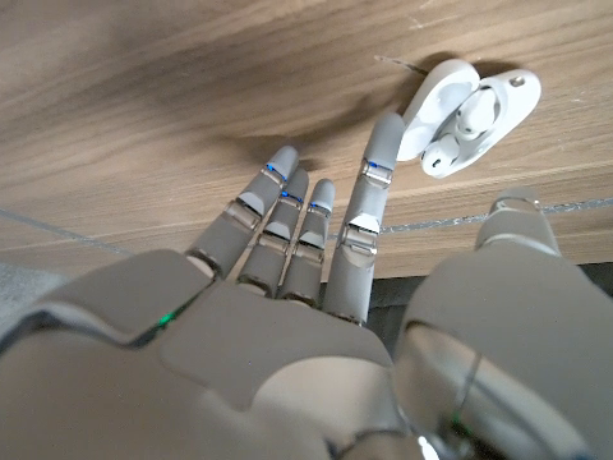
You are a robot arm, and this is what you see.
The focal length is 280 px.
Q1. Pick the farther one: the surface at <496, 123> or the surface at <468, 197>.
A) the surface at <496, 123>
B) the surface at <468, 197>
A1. B) the surface at <468, 197>

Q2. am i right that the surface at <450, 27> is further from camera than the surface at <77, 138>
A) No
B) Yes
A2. A) No

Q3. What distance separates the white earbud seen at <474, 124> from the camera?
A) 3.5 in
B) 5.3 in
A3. B) 5.3 in

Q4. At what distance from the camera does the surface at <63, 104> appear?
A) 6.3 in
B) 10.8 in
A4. A) 6.3 in

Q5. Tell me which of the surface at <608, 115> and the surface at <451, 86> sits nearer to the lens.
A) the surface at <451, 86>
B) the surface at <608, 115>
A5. A) the surface at <451, 86>

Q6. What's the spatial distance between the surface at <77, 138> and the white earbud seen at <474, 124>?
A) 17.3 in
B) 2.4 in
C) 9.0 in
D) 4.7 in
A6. C) 9.0 in

